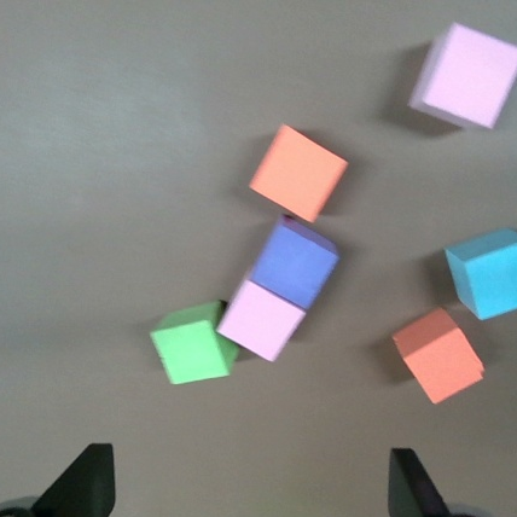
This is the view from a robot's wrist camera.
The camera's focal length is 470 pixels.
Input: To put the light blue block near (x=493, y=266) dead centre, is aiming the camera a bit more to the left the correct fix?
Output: No
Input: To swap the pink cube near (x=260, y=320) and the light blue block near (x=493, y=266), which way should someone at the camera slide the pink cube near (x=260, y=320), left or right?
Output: Right
